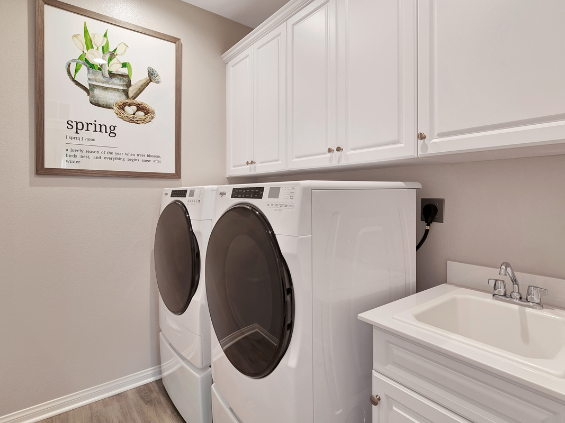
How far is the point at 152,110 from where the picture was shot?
85.9 inches

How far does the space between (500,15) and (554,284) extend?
3.17 ft

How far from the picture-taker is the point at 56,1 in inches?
73.1

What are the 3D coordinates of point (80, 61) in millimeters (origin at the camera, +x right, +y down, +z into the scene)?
(-1237, -918, 1939)

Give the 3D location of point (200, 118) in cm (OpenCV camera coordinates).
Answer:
(-63, -71, 240)

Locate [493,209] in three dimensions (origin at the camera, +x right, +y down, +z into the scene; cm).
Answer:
(91, -1, 132)

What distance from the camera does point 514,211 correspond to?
1264mm

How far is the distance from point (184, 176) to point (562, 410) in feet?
7.41

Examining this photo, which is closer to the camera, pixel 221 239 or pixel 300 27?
pixel 221 239

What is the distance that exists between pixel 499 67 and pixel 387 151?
18.2 inches

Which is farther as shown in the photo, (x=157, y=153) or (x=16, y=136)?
(x=157, y=153)

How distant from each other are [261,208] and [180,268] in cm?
82

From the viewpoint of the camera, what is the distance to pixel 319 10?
5.23ft

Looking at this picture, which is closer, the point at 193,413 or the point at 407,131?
the point at 407,131

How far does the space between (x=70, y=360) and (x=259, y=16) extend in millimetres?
2754

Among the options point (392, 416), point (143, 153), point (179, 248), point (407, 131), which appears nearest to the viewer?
point (392, 416)

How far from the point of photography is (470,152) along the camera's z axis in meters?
1.08

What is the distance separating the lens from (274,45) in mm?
1909

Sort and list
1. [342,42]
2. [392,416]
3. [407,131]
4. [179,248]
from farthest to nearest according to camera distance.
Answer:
[179,248] → [342,42] → [407,131] → [392,416]

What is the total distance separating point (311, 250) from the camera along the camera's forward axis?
1.04 m

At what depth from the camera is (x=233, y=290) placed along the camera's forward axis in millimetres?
1253

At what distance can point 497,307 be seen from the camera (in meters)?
1.18

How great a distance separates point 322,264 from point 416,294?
53 centimetres
